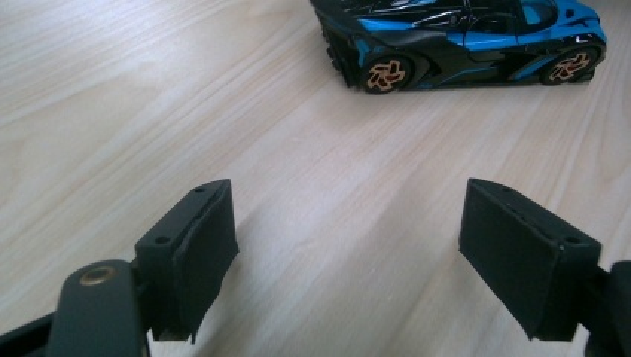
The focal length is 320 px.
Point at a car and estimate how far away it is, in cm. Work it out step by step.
Position in the image: (460, 37)
Endpoints: (328, 47), (606, 47)
Size in the image = 606 - 328 = 278 px
True size ≈ 12.7 cm
Depth = focal length * true size / size in the image = 320 * 12.7 / 278 = 14.6 cm
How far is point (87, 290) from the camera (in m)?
0.06
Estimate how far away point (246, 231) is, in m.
0.11
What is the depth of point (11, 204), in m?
0.11
